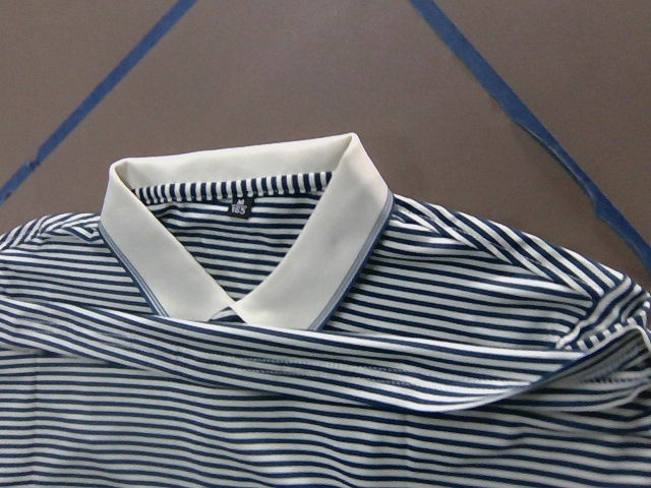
Would nudging the collar leftward in the camera's view give it more room from the blue tape cross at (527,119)?
yes
If the photo were mistakenly rotated 180 degrees and then flipped top-to-bottom, which side of centre would the blue tape cross be on, left or right?
left
